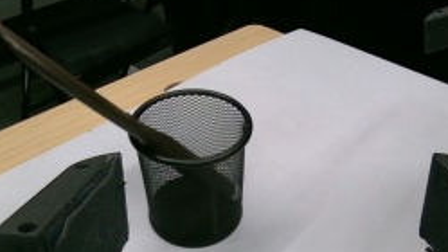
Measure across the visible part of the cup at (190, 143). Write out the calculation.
True size: about 12.8 cm
Edge pixels: (183, 246), (195, 89)
Size in the image = sqrt((195 - 183)^2 + (246 - 89)^2) = 157 px
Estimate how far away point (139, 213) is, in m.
0.350
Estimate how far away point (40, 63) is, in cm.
19.0
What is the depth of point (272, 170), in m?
0.399
